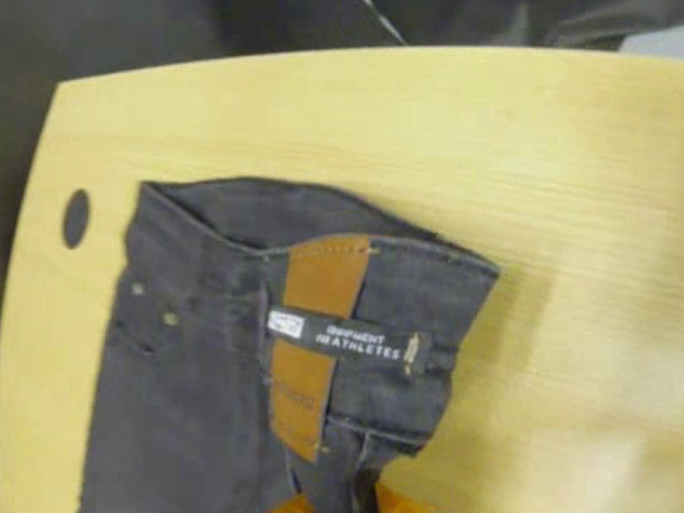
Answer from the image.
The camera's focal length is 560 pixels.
Query: i need the depth for the spot at (583,265)
I need it in inches.
Result: Roughly 8.2in.
Query: In terms of distance from the camera, does the spot at (224,135) exceed the spot at (326,121)?
Result: Yep.
Query: How far back from the lens is the spot at (97,172) (inches)?
Result: Roughly 17.1in.
Query: Is the spot at (180,286) at less than 30in from the camera?
Result: Yep.
Query: What is the distance between the camera and the spot at (36,342) (inches)?
Result: Roughly 18.6in.
